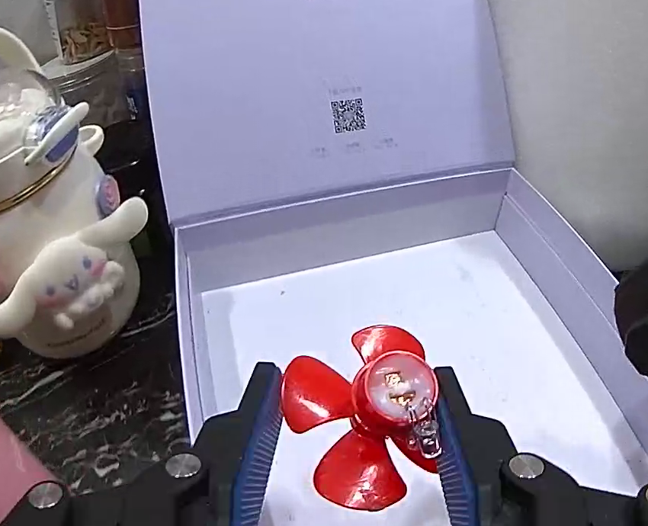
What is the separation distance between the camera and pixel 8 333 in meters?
0.185

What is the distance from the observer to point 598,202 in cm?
27.2

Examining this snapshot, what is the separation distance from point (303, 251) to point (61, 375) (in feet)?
0.572

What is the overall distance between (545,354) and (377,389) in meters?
0.191

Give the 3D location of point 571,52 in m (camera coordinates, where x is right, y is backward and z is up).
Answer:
(0.151, -0.238, 0.130)

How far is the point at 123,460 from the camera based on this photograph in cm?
21.7

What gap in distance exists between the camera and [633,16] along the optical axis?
199 millimetres

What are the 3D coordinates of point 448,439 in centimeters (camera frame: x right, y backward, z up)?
(2.6, -9.2, -3.8)

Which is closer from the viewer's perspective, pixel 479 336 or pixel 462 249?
pixel 479 336

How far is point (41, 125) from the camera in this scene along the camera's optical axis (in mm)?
174

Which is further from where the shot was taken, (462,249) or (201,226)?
(462,249)

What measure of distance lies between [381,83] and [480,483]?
24.0cm

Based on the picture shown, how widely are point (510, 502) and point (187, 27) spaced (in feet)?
0.877

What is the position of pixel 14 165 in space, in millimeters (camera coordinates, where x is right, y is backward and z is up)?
(-137, -171, 42)

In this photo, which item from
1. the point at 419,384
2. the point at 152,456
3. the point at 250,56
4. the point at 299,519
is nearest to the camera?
the point at 419,384

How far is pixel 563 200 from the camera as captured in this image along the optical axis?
28.2cm

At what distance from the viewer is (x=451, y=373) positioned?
0.369ft

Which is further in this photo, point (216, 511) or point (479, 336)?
point (479, 336)

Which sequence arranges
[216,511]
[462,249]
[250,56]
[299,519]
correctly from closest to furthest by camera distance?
[216,511] < [299,519] < [250,56] < [462,249]

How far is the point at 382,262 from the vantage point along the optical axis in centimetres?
30.7

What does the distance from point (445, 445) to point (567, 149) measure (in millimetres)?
245

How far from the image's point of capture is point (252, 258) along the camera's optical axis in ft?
0.936

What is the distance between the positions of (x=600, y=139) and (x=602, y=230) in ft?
0.213
